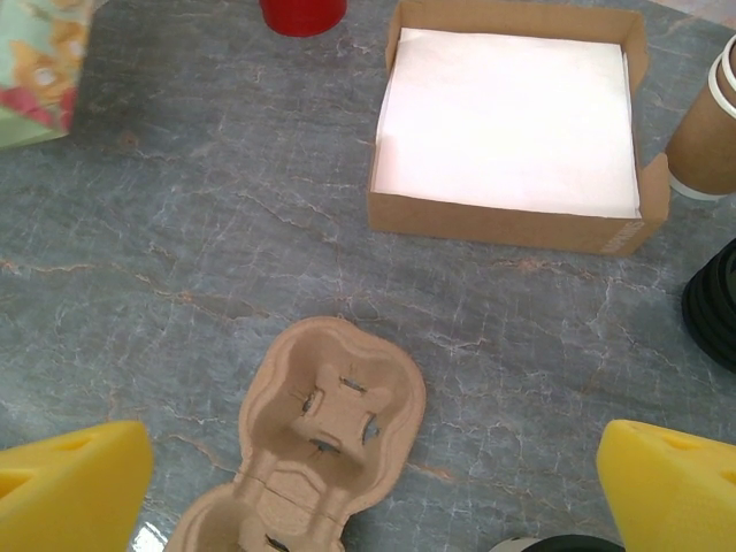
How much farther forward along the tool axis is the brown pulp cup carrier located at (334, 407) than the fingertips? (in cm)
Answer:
Looks like 17.2 cm.
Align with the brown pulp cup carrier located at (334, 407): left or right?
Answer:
Looks like left.
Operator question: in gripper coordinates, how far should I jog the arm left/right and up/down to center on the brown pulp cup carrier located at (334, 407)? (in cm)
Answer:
It's 2.7 cm to the left and 15.0 cm down in the gripper's frame.
